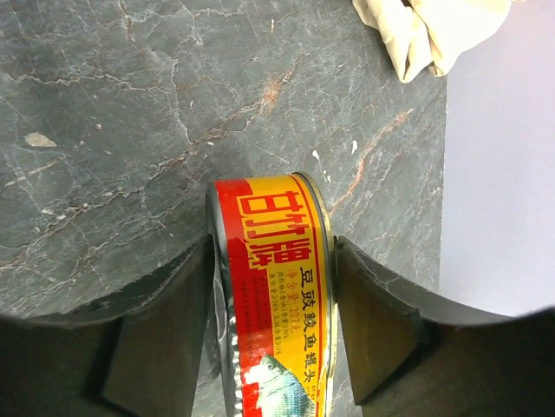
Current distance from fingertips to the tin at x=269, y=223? 26 mm
